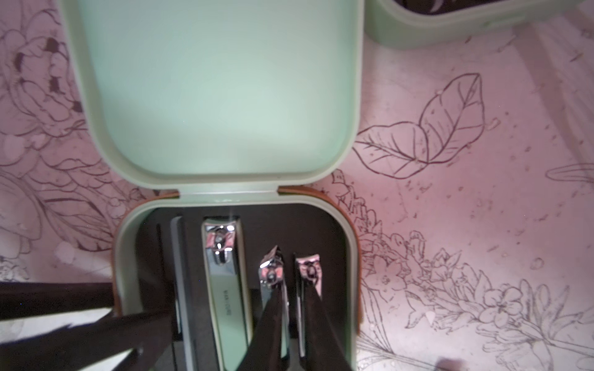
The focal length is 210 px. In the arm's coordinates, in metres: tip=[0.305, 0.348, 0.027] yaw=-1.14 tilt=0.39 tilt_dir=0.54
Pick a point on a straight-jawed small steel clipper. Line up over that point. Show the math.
Straight-jawed small steel clipper: at (308, 267)
Going straight down, the gripper lands at: (294, 294)
Error right in the image ≈ 0.007 m
Error up in the image ≈ 0.013 m
Image right, in the arm's axes = (cos(yaw), sin(yaw)) = (cos(-1.14), sin(-1.14)) = (0.418, -0.909)
Image up, in the arm's axes = (-sin(yaw), cos(yaw)) = (0.909, 0.418)
Move = error right × image right + error up × image up = 0.007 × (0.418, -0.909) + 0.013 × (0.909, 0.418) = (0.015, -0.001) m
New position = tip + move = (0.305, 0.348) + (0.015, -0.001) = (0.320, 0.347) m
Distance to move = √(0.015² + (-0.001)²) = 0.015 m
Lined up to begin with (within 0.02 m)? 0.015 < 0.02, so yes
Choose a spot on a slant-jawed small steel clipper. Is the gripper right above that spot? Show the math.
Slant-jawed small steel clipper: at (272, 267)
Going straight down, the gripper lands at: (294, 294)
Error right in the image ≈ -0.010 m
Error up in the image ≈ 0.014 m
Image right, in the arm's axes = (cos(yaw), sin(yaw)) = (cos(-1.14), sin(-1.14)) = (0.418, -0.909)
Image up, in the arm's axes = (-sin(yaw), cos(yaw)) = (0.909, 0.418)
Move = error right × image right + error up × image up = -0.010 × (0.418, -0.909) + 0.014 × (0.909, 0.418) = (0.009, 0.015) m
New position = tip + move = (0.305, 0.348) + (0.009, 0.015) = (0.314, 0.363) m
Distance to move = √(0.009² + 0.015²) = 0.017 m
Lined up (within 0.02 m)? 0.017 < 0.02, so yes
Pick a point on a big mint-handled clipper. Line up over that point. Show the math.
Big mint-handled clipper: at (225, 288)
Going straight down, the gripper lands at: (294, 294)
Error right in the image ≈ -0.032 m
Error up in the image ≈ 0.004 m
Image right, in the arm's axes = (cos(yaw), sin(yaw)) = (cos(-1.14), sin(-1.14)) = (0.418, -0.909)
Image up, in the arm's axes = (-sin(yaw), cos(yaw)) = (0.909, 0.418)
Move = error right × image right + error up × image up = -0.032 × (0.418, -0.909) + 0.004 × (0.909, 0.418) = (-0.010, 0.031) m
New position = tip + move = (0.305, 0.348) + (-0.010, 0.031) = (0.295, 0.379) m
Distance to move = √((-0.010)² + 0.031²) = 0.033 m
Lined up to begin with (within 0.02 m)? 0.033 ≥ 0.02, so no
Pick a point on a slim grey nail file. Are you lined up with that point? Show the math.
Slim grey nail file: at (178, 257)
Going straight down, the gripper lands at: (294, 294)
Error right in the image ≈ -0.053 m
Error up in the image ≈ 0.018 m
Image right, in the arm's axes = (cos(yaw), sin(yaw)) = (cos(-1.14), sin(-1.14)) = (0.418, -0.909)
Image up, in the arm's axes = (-sin(yaw), cos(yaw)) = (0.909, 0.418)
Move = error right × image right + error up × image up = -0.053 × (0.418, -0.909) + 0.018 × (0.909, 0.418) = (-0.006, 0.056) m
New position = tip + move = (0.305, 0.348) + (-0.006, 0.056) = (0.299, 0.404) m
Distance to move = √((-0.006)² + 0.056²) = 0.056 m
Lined up (within 0.02 m)? 0.056 ≥ 0.02, so no
